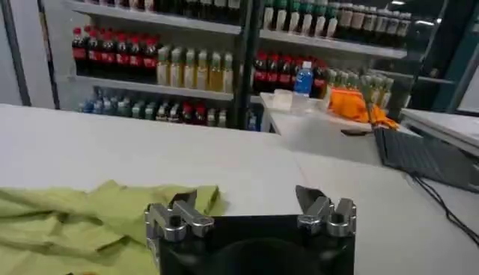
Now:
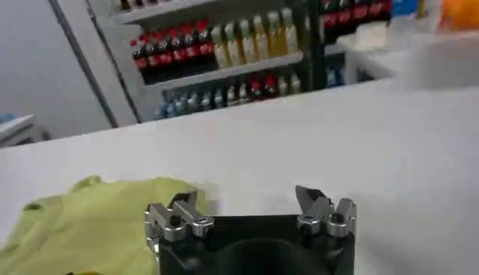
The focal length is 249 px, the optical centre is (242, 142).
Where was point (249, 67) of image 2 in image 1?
[186, 92]
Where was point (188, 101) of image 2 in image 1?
[119, 104]
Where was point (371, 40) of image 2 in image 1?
[282, 103]
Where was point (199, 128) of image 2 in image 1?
[111, 130]
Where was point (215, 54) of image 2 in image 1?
[156, 70]
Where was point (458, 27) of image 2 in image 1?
[337, 113]
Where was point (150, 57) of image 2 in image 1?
[91, 51]
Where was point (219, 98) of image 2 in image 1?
[150, 110]
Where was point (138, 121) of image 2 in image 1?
[58, 108]
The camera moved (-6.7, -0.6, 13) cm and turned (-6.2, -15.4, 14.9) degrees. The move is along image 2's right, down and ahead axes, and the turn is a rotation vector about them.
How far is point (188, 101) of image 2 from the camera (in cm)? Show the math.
Match in image 1: (119, 104)
Lens distortion: small
With the camera's turn undone = (119, 104) rotated by (6.2, 15.4, -14.9) degrees = (184, 103)
Parallax in x = 184 - 188 = -4 px, too small to triangulate
Depth by eye: about 138.5 cm
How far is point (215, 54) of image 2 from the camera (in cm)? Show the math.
Match in image 1: (156, 70)
Lens distortion: small
With the camera's turn undone = (156, 70) rotated by (6.2, 15.4, -14.9) degrees = (206, 61)
Parallax in x = 206 - 215 = -9 px, too small to triangulate
Depth by eye: about 128.5 cm
